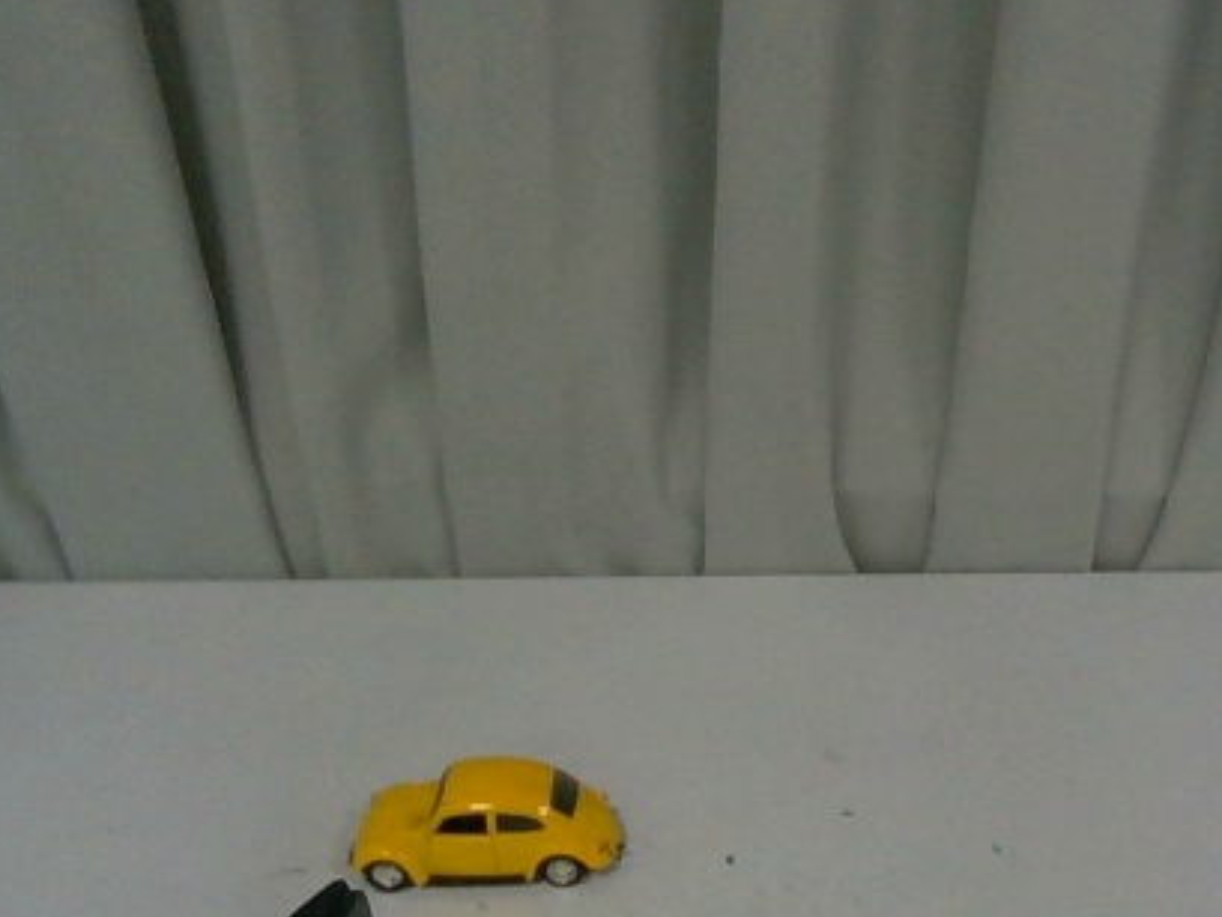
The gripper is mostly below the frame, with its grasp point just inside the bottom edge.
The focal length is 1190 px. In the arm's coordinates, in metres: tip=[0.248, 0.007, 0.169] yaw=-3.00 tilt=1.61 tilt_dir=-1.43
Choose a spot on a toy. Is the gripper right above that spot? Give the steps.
Toy: at (488, 819)
Where the gripper would land: below the image
Gap right in the image ~ -0.092 m
Gap up in the image ~ 0.272 m
Image right, in the arm's axes = (cos(yaw), sin(yaw)) = (cos(-3.00), sin(-3.00)) = (-0.990, -0.141)
Image up, in the arm's axes = (-sin(yaw), cos(yaw)) = (0.141, -0.990)
Move = gap right * image right + gap up * image up = -0.092 * (-0.990, -0.141) + 0.272 * (0.141, -0.990) = (0.129, -0.256) m
Goal = tip + move = (0.248, 0.007) + (0.129, -0.256) = (0.377, -0.249) m
Length of the move = sqrt(0.129**2 + (-0.256)**2) = 0.287 m
Lined up (within 0.02 m)? 0.287 >= 0.02, so no
